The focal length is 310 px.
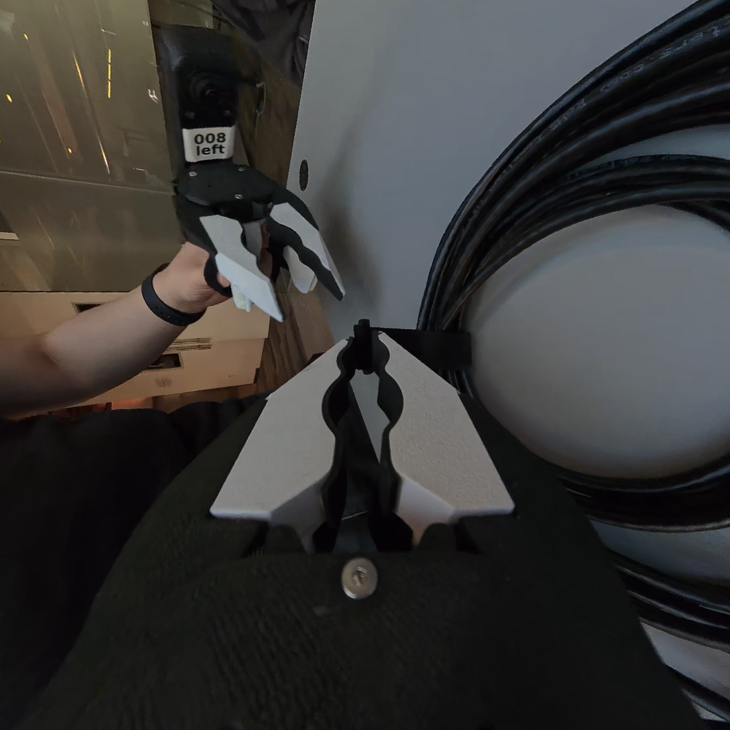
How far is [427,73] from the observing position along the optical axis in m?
0.194

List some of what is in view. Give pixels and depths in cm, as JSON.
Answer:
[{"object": "black strap", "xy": [430, 349], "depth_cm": 17.0}, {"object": "coil", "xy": [553, 221], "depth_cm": 12.1}, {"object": "black wristband", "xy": [162, 308], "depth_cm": 32.4}]

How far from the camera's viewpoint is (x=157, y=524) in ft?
0.203

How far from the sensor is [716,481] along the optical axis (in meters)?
0.098

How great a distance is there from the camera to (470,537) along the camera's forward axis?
60 mm

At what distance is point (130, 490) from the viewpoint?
0.255 metres

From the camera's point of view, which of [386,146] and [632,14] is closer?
[632,14]

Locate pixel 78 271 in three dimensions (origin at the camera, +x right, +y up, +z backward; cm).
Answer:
(-215.7, 70.4, -230.9)

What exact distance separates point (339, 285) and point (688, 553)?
22.2 centimetres

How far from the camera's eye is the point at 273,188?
259mm

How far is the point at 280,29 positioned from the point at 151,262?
193.7 centimetres

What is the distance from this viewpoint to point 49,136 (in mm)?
1637

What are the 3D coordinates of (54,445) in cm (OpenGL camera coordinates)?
(-27.0, -7.0, -26.7)

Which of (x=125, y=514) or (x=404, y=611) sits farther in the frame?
(x=125, y=514)

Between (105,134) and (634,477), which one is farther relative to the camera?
(105,134)

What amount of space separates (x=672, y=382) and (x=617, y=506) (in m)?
0.051

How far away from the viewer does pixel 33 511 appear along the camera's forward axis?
0.728 feet

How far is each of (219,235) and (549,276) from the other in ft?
0.694
